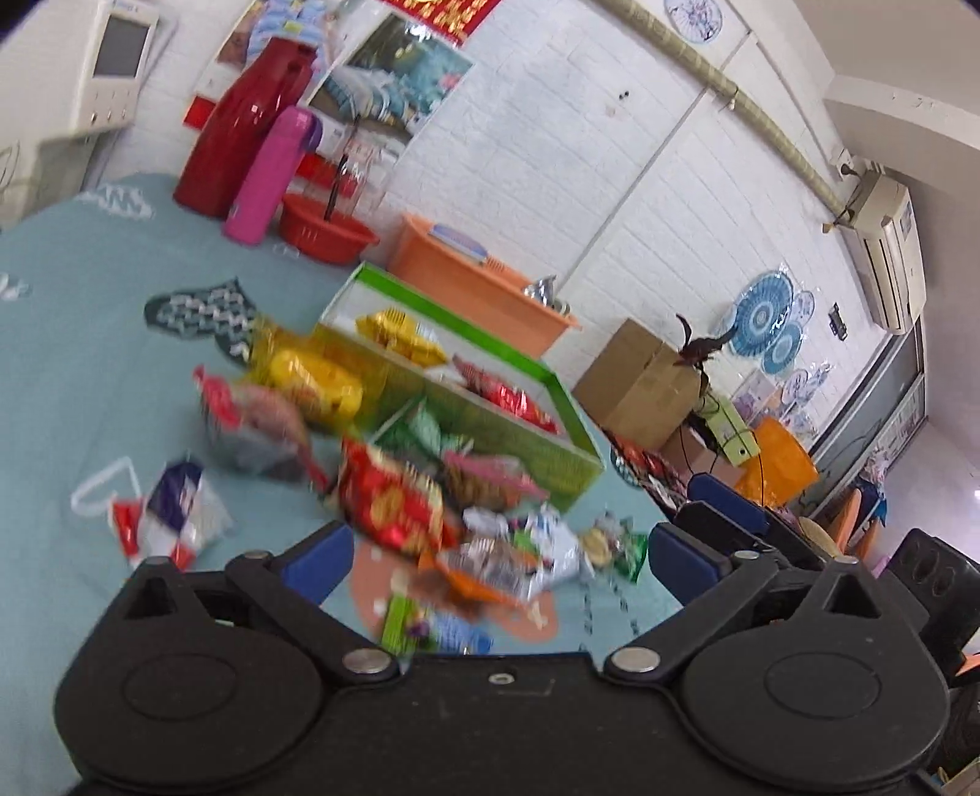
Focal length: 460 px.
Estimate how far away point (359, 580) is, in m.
0.235
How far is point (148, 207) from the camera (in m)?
0.416
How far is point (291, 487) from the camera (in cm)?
25.7
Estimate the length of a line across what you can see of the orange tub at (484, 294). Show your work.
Physical size ≈ 28.9 cm
Edges: (400, 242), (560, 335)
Apparent size = √((560 - 400)² + (335 - 242)²) = 185 px
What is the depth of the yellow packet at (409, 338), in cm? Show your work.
Physical size ≈ 8.6 cm
Edges: (368, 315), (447, 359)
Apparent size = √((447 - 368)² + (359 - 315)²) = 90 px
Distance = focal length × physical size / apparent size = 460 × 8.6 / 90 = 44.0 cm
